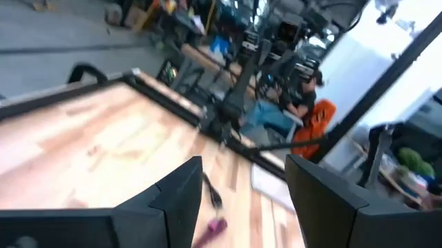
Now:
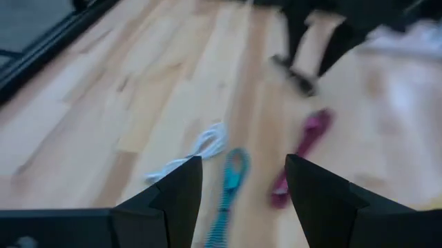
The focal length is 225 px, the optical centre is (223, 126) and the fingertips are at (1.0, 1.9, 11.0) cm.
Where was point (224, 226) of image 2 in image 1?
out of view
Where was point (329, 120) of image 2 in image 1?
[223, 225]
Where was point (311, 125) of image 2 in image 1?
[212, 225]
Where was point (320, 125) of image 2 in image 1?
[217, 228]
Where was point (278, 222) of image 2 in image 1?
out of view
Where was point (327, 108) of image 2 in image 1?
[224, 217]
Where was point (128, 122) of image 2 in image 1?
[88, 180]
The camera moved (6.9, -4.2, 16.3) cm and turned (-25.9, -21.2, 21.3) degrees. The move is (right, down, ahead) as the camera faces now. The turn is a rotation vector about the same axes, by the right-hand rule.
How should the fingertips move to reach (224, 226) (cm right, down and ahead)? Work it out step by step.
Same point in image 1: out of view, so can't triangulate
Depth by eye ~ 23.7 cm
Right of the camera ~ 0.1 cm
Down from the camera ~ 10.7 cm
From the fingertips = (right, down, depth) - fingertips = (0.1, 10.7, 23.7) - (1.0, 1.9, 11.0) = (-0.9, 8.8, 12.7) cm
Between the fingers? no
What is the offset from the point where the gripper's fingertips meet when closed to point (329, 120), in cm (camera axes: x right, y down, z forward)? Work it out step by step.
Same point in image 1: (223, 225)
Lens distortion: small, but the shift is too small to rely on once the turn is undone
Depth by eye ~ 31.5 cm
Right of the camera ~ 15.1 cm
Down from the camera ~ -0.7 cm
From the fingertips = (right, down, depth) - fingertips = (15.1, -0.7, 31.5) - (1.0, 1.9, 11.0) = (14.1, -2.6, 20.5) cm
Between the fingers? no
